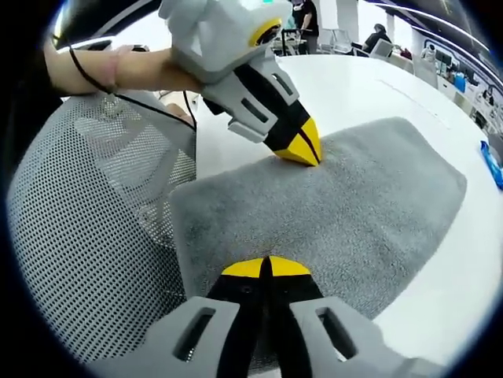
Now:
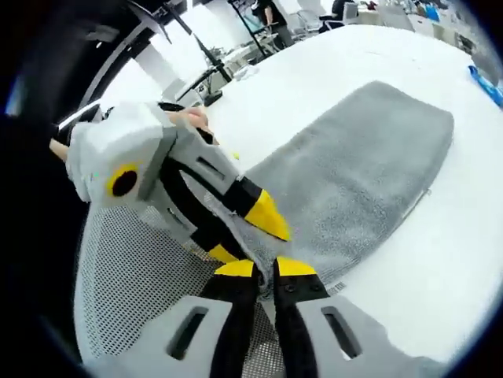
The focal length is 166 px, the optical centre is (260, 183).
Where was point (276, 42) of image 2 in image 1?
[300, 48]
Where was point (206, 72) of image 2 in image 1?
hidden
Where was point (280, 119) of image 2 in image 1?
hidden
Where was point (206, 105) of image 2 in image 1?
hidden
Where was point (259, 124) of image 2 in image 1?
hidden
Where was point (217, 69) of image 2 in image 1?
hidden
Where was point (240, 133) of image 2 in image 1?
hidden
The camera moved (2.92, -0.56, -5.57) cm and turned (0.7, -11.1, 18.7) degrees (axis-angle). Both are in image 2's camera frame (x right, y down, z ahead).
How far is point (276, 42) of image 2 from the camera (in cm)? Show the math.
Same point in image 1: (300, 48)
Lens distortion: too large to triangulate
Estimated depth ≈ 172.9 cm
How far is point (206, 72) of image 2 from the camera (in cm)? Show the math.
Same point in image 1: hidden, so can't triangulate
Estimated depth ≈ 70.7 cm
